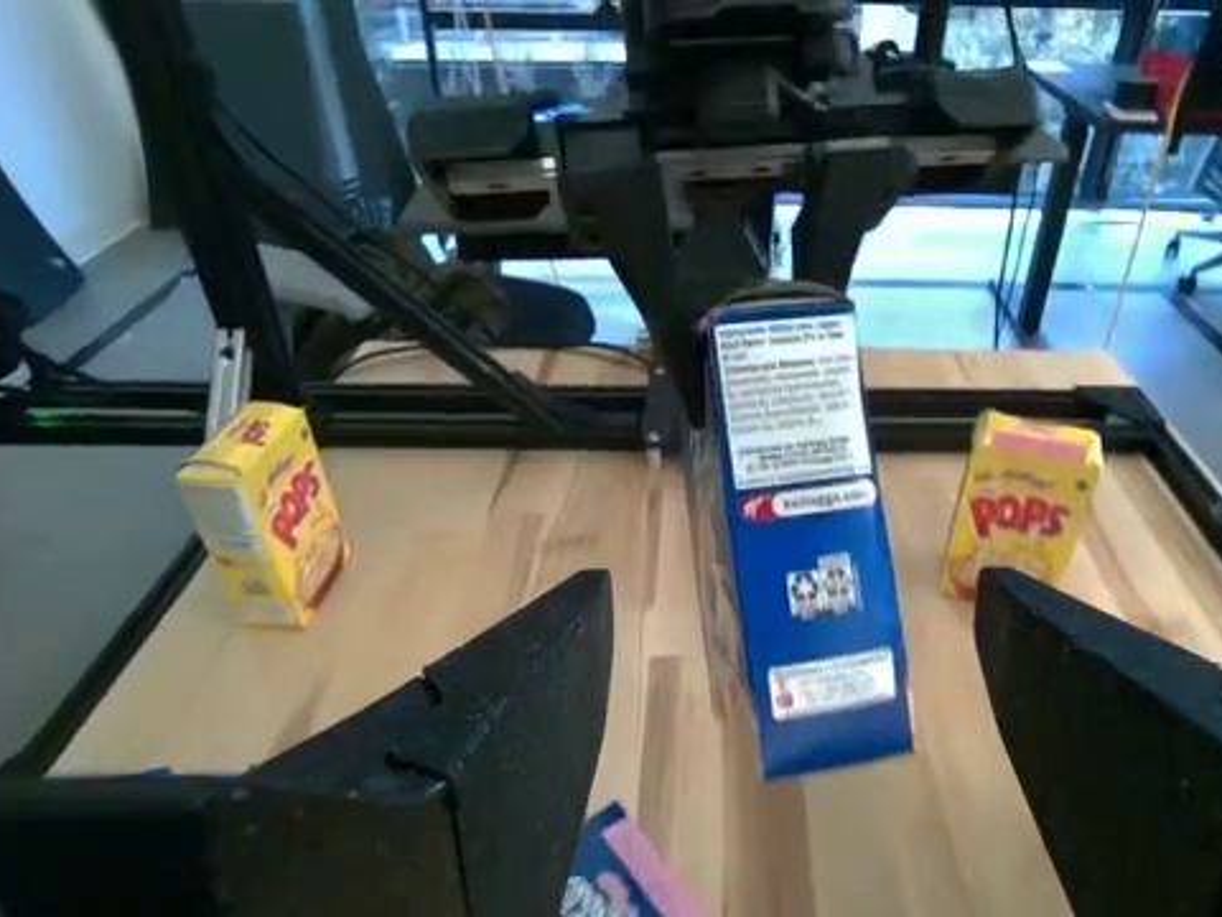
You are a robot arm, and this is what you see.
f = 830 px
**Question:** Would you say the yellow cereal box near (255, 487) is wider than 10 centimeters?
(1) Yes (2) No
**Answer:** 2

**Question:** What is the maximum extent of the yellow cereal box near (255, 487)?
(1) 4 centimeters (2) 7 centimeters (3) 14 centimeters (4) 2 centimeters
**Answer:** 3

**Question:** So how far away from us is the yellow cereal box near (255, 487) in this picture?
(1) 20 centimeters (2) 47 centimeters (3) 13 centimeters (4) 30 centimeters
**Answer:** 2

